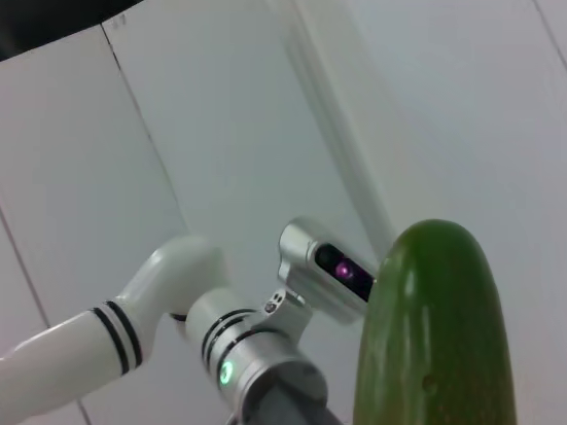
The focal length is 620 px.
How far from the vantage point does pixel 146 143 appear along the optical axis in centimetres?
145.5

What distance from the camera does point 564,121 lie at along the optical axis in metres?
0.592

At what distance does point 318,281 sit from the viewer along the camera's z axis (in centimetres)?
38.6

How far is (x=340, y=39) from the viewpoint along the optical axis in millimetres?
1064

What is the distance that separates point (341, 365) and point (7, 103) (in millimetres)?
991

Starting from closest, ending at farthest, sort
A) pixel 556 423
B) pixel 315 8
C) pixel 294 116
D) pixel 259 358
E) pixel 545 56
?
pixel 259 358, pixel 545 56, pixel 556 423, pixel 315 8, pixel 294 116

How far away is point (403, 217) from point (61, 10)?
11.522ft

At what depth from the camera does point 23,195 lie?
1463 millimetres

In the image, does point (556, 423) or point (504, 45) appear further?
point (556, 423)

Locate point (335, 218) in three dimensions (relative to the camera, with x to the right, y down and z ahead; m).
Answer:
(0.116, 0.014, 1.377)

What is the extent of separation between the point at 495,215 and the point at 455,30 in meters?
0.235

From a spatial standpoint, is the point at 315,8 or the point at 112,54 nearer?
the point at 315,8

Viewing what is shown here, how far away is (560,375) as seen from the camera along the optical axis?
2.602 ft

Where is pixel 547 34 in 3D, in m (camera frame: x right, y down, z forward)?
(0.236, -0.159, 0.565)

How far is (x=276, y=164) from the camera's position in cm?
139.7

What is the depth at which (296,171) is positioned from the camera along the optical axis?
1387mm

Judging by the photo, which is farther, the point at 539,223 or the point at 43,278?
the point at 43,278

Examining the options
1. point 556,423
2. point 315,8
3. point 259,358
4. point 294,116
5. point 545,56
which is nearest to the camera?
point 259,358

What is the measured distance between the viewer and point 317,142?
137.3 centimetres

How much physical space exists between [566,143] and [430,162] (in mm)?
311

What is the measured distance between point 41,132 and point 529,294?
1154 mm

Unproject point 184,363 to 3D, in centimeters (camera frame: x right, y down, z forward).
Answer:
(-23.0, 35.2, 144.6)

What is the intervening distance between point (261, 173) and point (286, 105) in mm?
160
